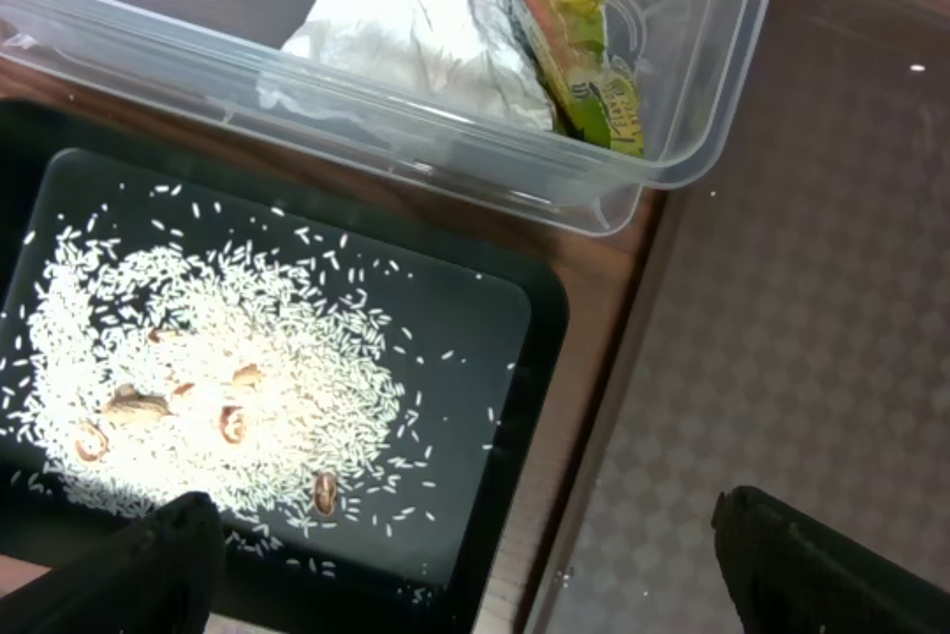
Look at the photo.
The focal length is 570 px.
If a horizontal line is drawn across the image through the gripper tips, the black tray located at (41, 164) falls above it.
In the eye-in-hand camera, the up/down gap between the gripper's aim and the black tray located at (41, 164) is 1.8 centimetres up.
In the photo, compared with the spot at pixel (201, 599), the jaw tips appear higher.
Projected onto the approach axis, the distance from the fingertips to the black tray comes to 20.8 centimetres.
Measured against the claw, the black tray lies left.
